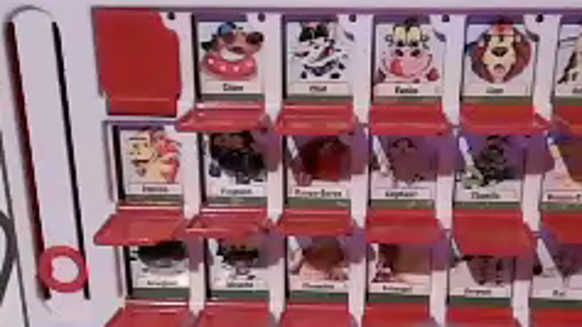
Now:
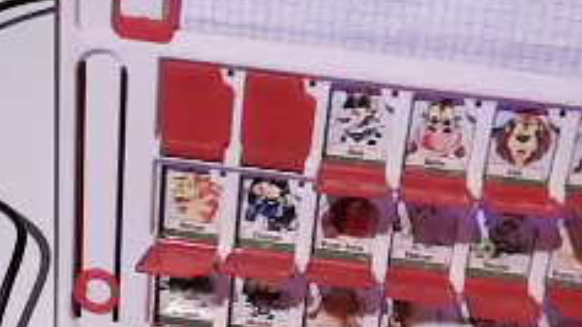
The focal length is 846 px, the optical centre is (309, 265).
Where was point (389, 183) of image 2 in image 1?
[358, 118]
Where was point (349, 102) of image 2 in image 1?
[305, 33]
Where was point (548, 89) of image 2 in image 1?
out of view
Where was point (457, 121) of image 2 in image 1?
[426, 41]
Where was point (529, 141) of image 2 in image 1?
[506, 54]
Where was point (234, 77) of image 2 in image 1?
[176, 20]
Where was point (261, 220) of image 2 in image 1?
[227, 173]
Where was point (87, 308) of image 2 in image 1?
[55, 288]
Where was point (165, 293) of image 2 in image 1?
[136, 264]
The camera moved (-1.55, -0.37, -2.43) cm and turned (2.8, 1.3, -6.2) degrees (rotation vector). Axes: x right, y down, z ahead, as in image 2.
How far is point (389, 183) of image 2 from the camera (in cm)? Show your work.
Same point in image 1: (358, 118)
Lens distortion: small
With the camera's turn undone = (358, 118) rotated by (-2.8, -1.3, 6.2) degrees = (352, 165)
Shift in x = 352 − 389 = -37 px
Pixels from centre = 352 − 309 = 43 px
Depth = (focal length × move right − pixels from centre × move ahead) / shift = (846 × (-1.55) − 43 × (-2.43)) / (-37) = (-1311.3 − (-104.49)) / (-37) = -1206.81 / (-37) = 32.6 cm
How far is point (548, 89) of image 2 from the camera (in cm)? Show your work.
Same point in image 1: out of view, so can't triangulate
Estimated depth ≈ 31.0 cm
